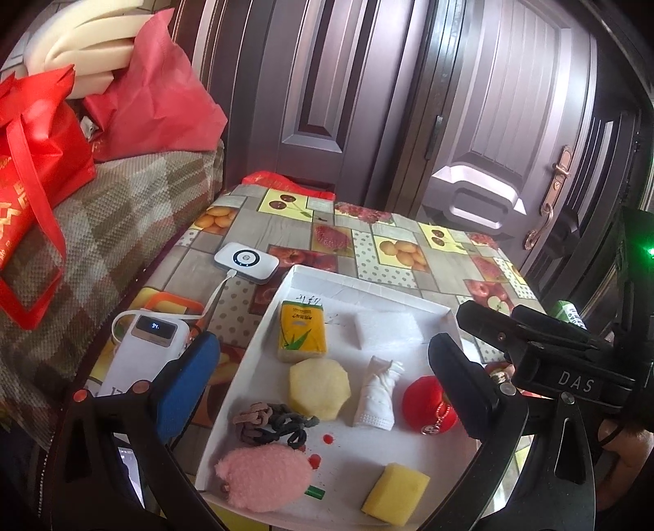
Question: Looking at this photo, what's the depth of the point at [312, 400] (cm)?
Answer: 21.7 cm

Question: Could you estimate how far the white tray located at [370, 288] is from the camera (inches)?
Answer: 14.0 in

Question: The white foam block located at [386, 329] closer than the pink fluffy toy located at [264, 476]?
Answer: No

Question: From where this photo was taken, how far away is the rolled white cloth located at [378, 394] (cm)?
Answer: 22.5 cm

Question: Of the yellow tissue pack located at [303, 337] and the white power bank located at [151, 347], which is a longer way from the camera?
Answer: The yellow tissue pack

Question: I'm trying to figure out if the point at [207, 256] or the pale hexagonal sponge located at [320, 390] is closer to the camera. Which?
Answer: The pale hexagonal sponge located at [320, 390]

